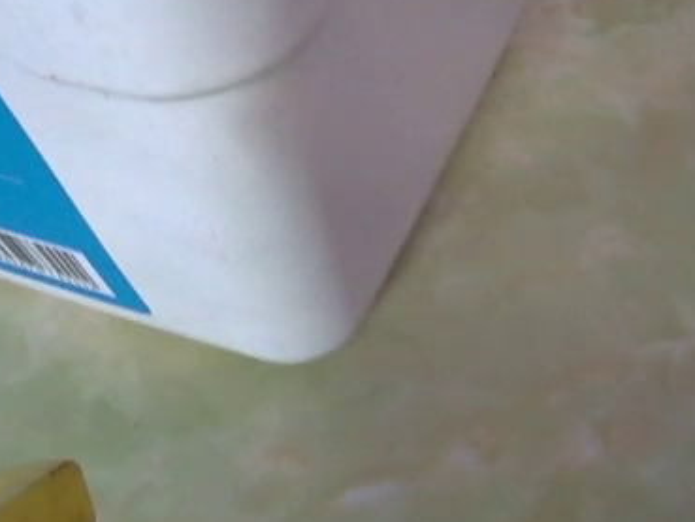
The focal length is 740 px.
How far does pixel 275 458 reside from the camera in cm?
19.0

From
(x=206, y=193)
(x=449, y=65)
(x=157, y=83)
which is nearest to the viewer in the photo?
(x=157, y=83)

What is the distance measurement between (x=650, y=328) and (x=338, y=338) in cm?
8.4

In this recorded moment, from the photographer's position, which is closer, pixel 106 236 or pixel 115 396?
pixel 106 236

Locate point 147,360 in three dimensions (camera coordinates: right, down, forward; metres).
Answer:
(-0.055, 0.027, 0.215)

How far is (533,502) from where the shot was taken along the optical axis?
6.75 inches

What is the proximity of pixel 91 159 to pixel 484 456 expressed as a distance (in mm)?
112

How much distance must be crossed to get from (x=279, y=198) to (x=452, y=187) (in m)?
0.107

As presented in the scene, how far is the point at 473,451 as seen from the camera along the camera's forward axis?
0.182 meters

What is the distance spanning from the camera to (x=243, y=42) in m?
0.109

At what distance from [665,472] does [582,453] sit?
0.77 inches

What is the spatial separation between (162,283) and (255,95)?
75 millimetres

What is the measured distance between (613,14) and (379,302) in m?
0.166

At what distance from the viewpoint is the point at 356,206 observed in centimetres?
17.1

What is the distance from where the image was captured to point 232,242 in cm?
15.4

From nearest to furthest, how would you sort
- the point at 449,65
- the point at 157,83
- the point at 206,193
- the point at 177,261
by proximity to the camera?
the point at 157,83, the point at 206,193, the point at 177,261, the point at 449,65

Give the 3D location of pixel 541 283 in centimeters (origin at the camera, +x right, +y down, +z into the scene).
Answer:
(5.6, 0.7, 20.9)

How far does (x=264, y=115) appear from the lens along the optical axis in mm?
123

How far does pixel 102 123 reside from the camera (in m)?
0.131

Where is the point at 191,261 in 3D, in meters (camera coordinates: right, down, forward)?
(-0.034, 0.000, 0.166)

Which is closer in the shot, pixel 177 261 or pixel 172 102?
pixel 172 102

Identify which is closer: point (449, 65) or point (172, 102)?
point (172, 102)

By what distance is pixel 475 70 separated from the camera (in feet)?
0.771
